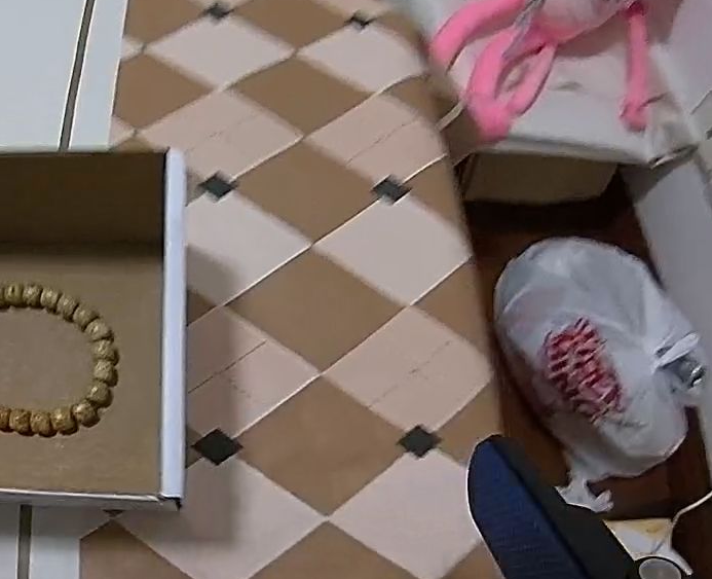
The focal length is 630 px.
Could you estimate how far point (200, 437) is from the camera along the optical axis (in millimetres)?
242

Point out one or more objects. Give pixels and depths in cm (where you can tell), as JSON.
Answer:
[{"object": "wooden bead bracelet", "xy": [22, 345]}, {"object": "open cardboard box", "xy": [174, 306], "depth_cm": 18.7}, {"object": "white plastic bag", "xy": [595, 358], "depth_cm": 60.6}, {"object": "pink plush toy", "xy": [590, 8], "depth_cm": 69.6}]

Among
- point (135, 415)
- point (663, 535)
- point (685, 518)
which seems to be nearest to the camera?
point (135, 415)

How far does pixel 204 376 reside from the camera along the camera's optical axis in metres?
0.252

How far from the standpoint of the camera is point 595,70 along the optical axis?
29.79 inches

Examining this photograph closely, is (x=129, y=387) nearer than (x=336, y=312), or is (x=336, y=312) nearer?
(x=129, y=387)

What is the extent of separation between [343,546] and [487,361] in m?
0.105

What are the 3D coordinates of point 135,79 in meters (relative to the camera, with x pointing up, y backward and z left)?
(0.110, -0.304, 0.113)

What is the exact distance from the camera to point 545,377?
65.5 cm

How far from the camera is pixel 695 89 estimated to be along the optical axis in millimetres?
681

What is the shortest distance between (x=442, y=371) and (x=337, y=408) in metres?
0.050

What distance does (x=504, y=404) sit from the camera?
75.2 centimetres

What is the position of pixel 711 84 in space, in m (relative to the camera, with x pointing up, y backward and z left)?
(0.234, -0.653, -0.444)

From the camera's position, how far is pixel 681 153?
2.373 feet

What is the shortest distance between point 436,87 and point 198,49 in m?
0.173

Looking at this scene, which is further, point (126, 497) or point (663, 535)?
point (663, 535)

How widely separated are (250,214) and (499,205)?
0.629 metres

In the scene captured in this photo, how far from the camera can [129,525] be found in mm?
221
